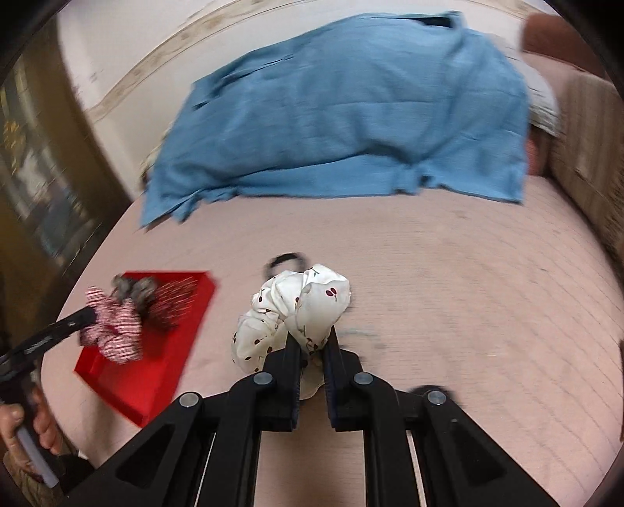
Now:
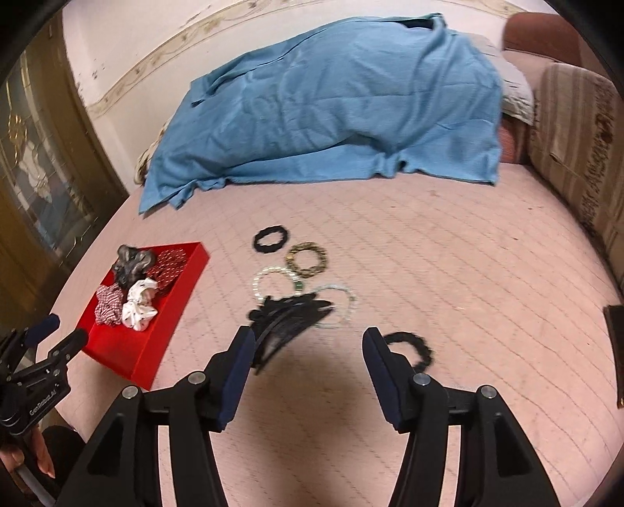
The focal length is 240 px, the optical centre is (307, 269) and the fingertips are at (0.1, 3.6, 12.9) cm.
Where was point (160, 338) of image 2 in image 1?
[169, 381]
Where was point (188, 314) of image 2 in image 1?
[198, 355]
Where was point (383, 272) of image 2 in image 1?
[409, 313]
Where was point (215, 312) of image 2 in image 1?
[227, 353]
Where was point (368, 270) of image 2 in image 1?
[393, 309]
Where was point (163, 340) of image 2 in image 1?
[172, 383]
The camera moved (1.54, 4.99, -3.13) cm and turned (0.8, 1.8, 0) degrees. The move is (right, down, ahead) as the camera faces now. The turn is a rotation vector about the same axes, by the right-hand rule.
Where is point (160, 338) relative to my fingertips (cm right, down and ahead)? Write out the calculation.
Match in image 1: (169, 381)
Lens distortion: too large to triangulate
Estimated depth ≈ 25.6 cm
Right of the camera ≈ -19.0 cm
Down from the camera ≈ 8.8 cm
From the fingertips = (right, down, depth) - fingertips = (-19.0, 8.8, 25.6) - (0.1, 3.6, 12.9) = (-19.1, 5.2, 12.7) cm
Is that point where the fingertips would close? no
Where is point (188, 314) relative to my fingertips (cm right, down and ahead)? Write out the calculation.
Match in image 1: (198, 355)
Lens distortion: too large to triangulate
Estimated depth ≈ 30.0 cm
Right of the camera ≈ -16.5 cm
Down from the camera ≈ 6.3 cm
From the fingertips = (right, down, depth) - fingertips = (-16.5, 6.3, 30.0) - (0.1, 3.6, 12.9) = (-16.6, 2.7, 17.1) cm
Is that point where the fingertips would close? no
